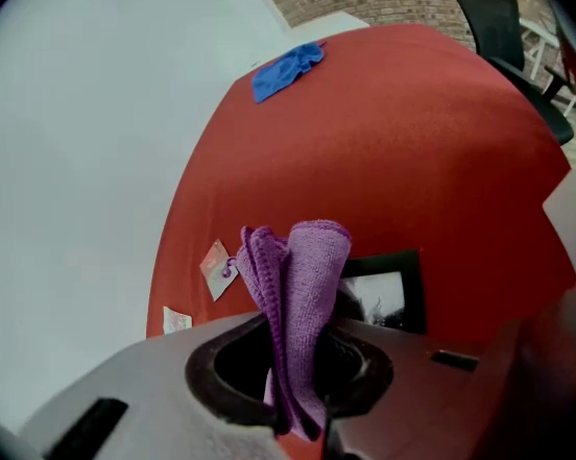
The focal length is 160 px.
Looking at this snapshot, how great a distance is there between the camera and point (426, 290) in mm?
97

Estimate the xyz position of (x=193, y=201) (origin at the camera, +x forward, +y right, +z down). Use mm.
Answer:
(315, -209, -63)

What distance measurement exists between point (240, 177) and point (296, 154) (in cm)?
10.5

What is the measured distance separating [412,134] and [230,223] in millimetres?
270

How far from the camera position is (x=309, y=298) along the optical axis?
3.11 inches

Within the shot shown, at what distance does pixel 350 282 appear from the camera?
0.394 feet

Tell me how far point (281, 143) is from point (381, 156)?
6.04 inches

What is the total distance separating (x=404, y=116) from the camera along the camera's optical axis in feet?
0.496

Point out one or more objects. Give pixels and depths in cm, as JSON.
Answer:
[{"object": "purple cloth", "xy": [304, 269], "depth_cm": 8.5}]

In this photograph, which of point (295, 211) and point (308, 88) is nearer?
point (295, 211)

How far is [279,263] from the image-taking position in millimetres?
89

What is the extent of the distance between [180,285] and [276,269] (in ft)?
0.879

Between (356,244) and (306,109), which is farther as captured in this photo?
(306,109)

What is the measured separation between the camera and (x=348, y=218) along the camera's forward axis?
15.0cm

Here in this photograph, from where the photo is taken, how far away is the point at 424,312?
8.6 cm

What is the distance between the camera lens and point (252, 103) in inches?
14.04

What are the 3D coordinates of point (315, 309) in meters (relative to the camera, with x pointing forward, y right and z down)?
(0.078, 0.015, 0.042)

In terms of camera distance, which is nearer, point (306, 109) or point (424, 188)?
point (424, 188)
